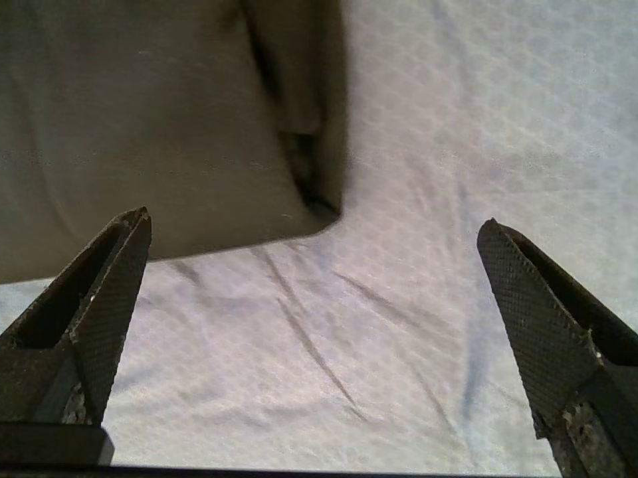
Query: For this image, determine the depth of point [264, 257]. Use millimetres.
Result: around 230 mm
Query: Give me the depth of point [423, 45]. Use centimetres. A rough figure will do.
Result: around 18 cm
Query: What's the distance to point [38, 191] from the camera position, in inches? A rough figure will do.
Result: around 7 in
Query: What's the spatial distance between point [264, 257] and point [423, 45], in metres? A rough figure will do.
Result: around 0.13 m
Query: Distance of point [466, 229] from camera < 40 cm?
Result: yes
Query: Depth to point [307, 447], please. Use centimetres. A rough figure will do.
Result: around 28 cm
